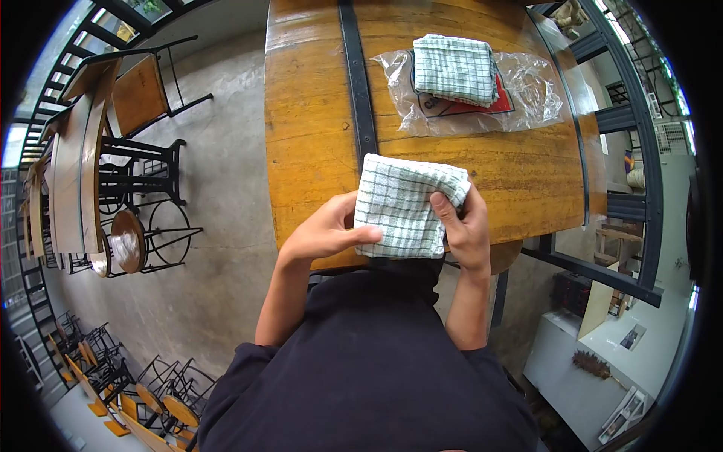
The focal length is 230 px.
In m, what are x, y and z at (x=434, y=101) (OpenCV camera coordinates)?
(0.136, -0.211, 0.328)

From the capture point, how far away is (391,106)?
34.0cm

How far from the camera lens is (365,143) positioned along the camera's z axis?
13.30 inches

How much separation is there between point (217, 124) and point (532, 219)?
4.799ft

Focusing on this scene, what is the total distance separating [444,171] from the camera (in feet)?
0.712

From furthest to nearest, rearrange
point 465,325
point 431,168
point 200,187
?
point 200,187
point 465,325
point 431,168

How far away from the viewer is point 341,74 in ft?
1.086

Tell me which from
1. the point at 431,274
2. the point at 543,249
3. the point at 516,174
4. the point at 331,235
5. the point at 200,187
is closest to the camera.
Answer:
the point at 331,235

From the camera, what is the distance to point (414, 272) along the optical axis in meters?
0.629

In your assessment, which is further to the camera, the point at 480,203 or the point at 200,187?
the point at 200,187

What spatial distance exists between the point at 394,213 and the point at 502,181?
257 mm

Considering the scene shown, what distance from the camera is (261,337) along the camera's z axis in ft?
1.153

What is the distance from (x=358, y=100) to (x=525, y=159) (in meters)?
0.340

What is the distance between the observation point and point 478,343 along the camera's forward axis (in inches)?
12.97

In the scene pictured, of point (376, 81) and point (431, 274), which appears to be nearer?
point (376, 81)

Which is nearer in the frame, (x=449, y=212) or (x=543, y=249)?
(x=449, y=212)

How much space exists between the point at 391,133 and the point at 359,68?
13.0 cm

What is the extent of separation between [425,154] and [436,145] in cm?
2.6

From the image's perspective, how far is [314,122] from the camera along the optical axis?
0.342m

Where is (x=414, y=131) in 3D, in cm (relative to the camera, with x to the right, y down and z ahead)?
(9.7, -15.2, 33.3)

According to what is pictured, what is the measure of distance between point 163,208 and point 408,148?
145.5 centimetres

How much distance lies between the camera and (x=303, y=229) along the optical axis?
278mm

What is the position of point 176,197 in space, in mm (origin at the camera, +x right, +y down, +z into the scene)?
(-1008, -178, 1031)
